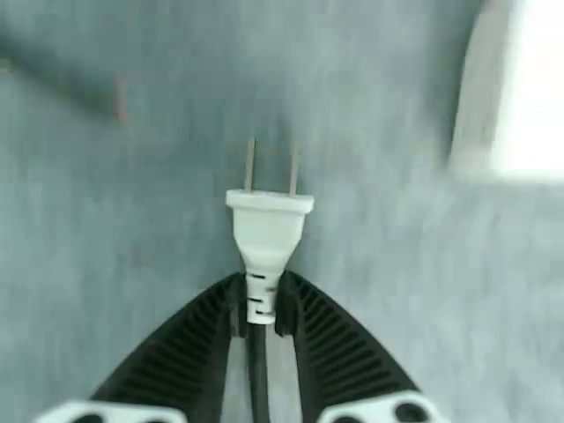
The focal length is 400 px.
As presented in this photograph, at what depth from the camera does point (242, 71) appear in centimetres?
11.3

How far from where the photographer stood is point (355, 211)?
119 mm

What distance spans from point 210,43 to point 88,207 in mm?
59

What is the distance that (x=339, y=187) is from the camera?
0.12m

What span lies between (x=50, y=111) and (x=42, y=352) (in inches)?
2.89

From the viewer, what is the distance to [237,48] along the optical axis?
112 millimetres

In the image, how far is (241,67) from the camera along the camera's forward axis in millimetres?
113

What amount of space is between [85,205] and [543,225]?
0.14 m

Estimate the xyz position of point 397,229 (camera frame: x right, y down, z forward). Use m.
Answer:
(0.032, 0.005, 0.121)

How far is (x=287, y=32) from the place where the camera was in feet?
0.37

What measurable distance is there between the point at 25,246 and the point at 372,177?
0.342 ft

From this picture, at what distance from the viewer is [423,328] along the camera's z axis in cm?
12.6

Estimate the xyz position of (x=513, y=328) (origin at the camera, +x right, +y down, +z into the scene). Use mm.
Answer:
(72, 38, 130)

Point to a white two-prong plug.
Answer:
(267,226)

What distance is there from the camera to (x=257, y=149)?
117 mm
